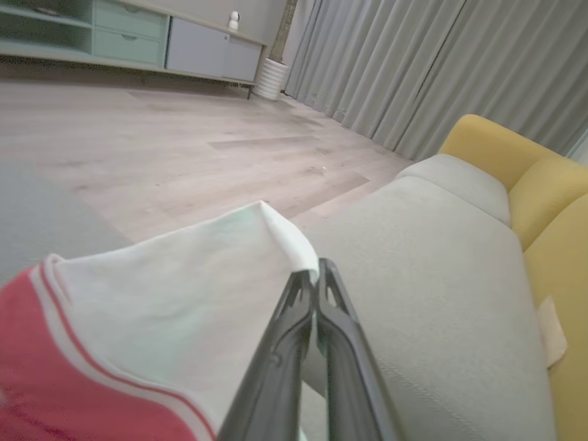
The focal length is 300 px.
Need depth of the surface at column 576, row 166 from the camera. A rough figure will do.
1.3 m
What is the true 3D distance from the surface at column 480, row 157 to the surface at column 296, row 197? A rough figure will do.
1.6 m
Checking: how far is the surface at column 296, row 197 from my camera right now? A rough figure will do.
1.5 m
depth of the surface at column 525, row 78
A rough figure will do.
2.6 m
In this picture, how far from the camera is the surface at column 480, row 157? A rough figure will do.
2.2 m
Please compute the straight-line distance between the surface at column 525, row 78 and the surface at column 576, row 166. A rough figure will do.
1.8 m
